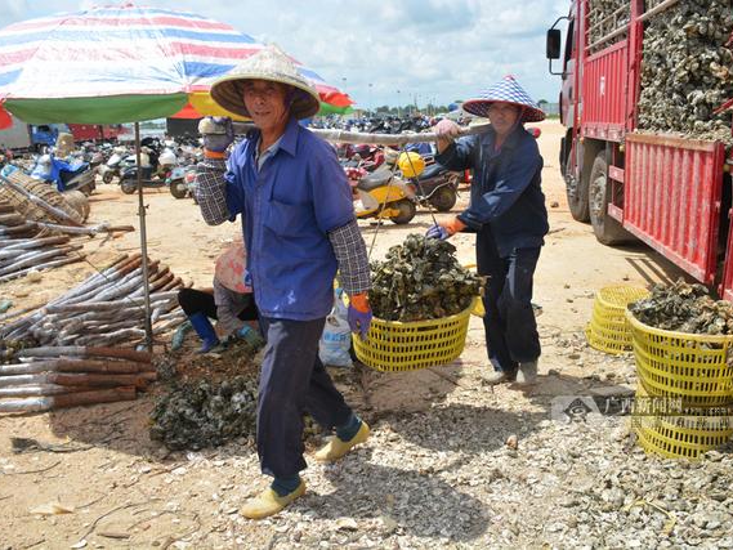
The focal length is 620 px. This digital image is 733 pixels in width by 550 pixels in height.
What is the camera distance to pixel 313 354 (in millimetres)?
2962

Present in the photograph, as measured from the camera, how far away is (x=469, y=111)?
4339mm

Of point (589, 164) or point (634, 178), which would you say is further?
point (589, 164)

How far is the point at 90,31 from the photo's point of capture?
4.27 m

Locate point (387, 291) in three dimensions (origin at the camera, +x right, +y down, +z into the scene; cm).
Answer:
(13, 10, 378)

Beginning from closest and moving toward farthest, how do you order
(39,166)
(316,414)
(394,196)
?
1. (316,414)
2. (394,196)
3. (39,166)

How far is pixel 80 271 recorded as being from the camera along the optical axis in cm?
826

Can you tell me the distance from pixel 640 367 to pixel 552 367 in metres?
1.36

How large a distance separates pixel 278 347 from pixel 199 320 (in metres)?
2.52

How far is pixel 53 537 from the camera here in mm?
2988

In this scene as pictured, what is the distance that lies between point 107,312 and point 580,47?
724cm

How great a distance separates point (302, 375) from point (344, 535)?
0.77 meters

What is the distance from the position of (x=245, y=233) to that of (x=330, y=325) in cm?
158

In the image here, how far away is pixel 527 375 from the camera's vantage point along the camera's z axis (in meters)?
4.28

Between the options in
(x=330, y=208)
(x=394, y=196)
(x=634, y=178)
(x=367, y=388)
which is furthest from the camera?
(x=394, y=196)

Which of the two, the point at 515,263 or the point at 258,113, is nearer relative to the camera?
the point at 258,113

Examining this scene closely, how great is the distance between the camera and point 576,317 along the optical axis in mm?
5802

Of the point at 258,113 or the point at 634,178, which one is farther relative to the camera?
the point at 634,178

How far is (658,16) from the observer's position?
5.70 meters

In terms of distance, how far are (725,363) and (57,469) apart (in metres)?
3.65

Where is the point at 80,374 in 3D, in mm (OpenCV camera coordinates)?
(-2030, 705, 4439)

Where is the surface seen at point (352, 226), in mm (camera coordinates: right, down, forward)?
(-64, -224, 2838)

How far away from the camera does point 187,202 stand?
616 inches
